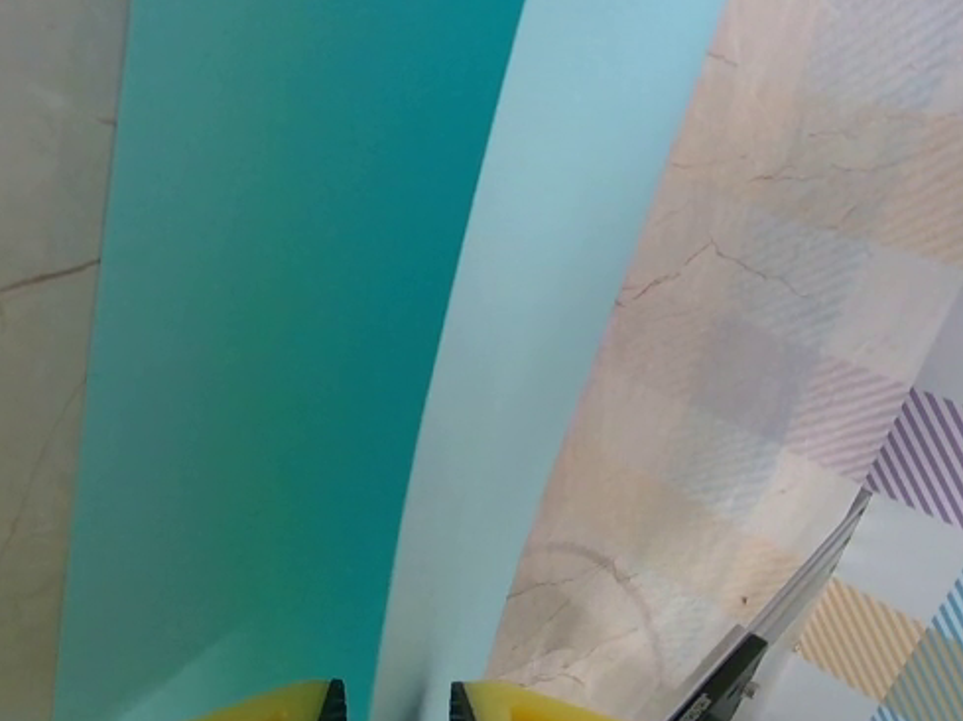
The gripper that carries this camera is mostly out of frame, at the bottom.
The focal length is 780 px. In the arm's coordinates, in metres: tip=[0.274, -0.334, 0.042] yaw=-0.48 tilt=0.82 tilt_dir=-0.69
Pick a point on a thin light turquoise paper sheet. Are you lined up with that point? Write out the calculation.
Thin light turquoise paper sheet: pixel (241, 83)
Where the gripper would land if it went straight down: (269, 613)
Error right in the image ≈ 0.002 m
Error up in the image ≈ 0.068 m
Image right, in the arm's axes = (cos(yaw), sin(yaw)) = (cos(-0.48), sin(-0.48)) = (0.887, -0.462)
Image up, in the arm's axes = (-sin(yaw), cos(yaw)) = (0.462, 0.887)
Move = error right × image right + error up × image up = 0.002 × (0.887, -0.462) + 0.068 × (0.462, 0.887) = (0.033, 0.059) m
Goal = tip + move = (0.274, -0.334) + (0.033, 0.059) = (0.307, -0.275) m
Length of the move = √(0.033² + 0.059²) = 0.068 m
Lined up (within 0.02 m)? 0.068 ≥ 0.02, so no
